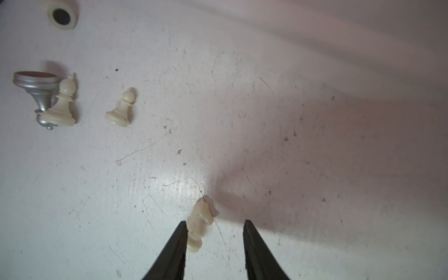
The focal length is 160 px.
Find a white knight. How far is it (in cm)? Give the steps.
Position in the image: (201, 224)
Endpoints: (187, 220), (205, 229)
Apparent size = √((205 − 187)² + (229 − 220)²) = 20 px
True size ≈ 1.5 cm
Depth = focal length × true size / apparent size = 160 × 1.5 / 20 = 12.0 cm
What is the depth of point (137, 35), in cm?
11.2
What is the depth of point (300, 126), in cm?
10.3
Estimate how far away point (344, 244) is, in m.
0.11
